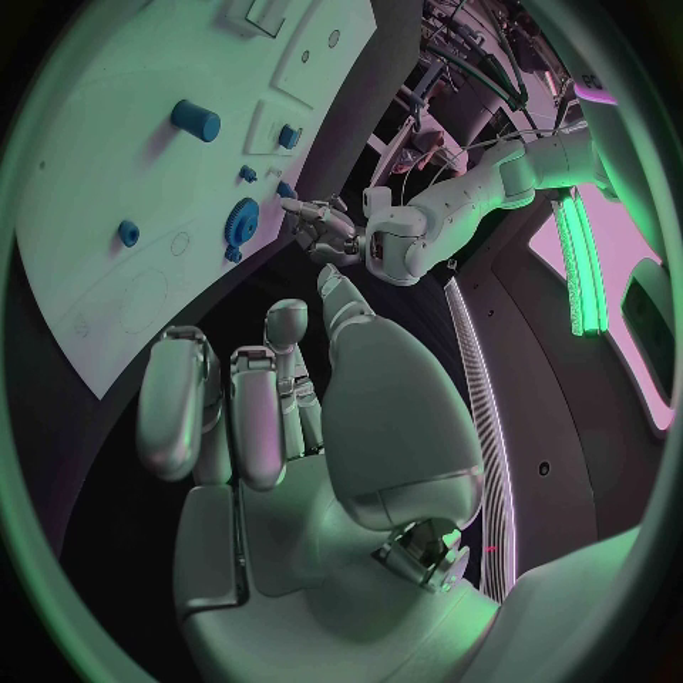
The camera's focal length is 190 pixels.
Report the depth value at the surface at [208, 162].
about 4.9 in
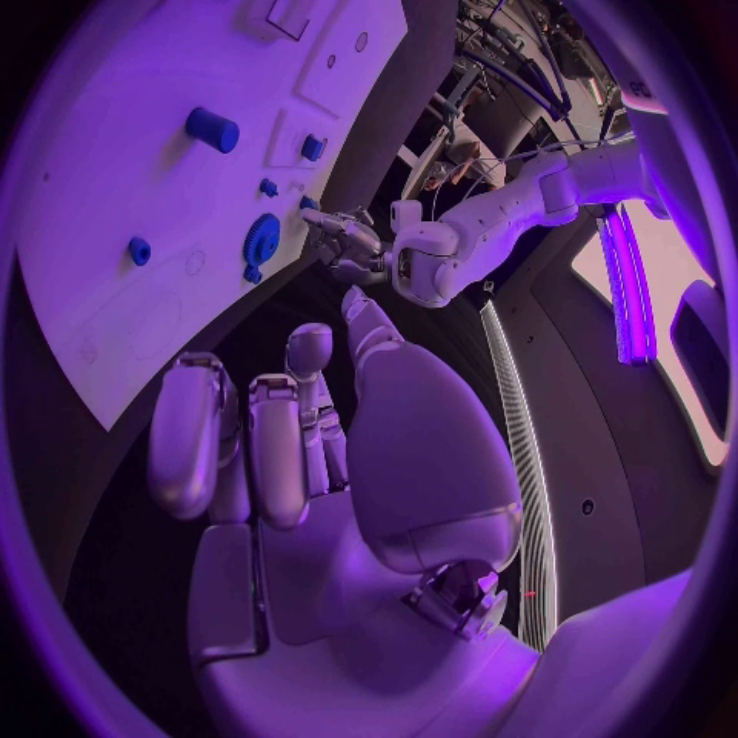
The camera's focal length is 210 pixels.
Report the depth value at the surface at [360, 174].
about 16.1 in
